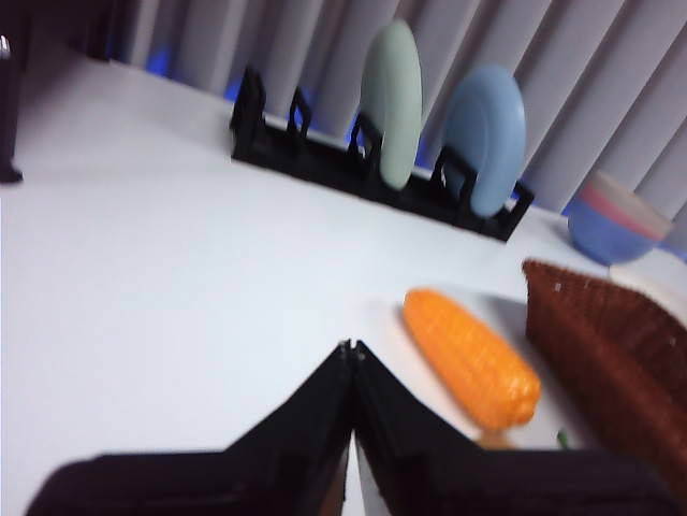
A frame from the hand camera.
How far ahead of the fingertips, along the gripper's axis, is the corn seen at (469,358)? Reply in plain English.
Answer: Moving straight along its axis, the tool tip reaches the level of the corn seen at (469,358) after 17.8 centimetres.
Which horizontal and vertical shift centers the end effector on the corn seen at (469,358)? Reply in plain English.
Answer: To point right at the corn seen at (469,358), I need to shift 8.2 centimetres right and 11.2 centimetres down.
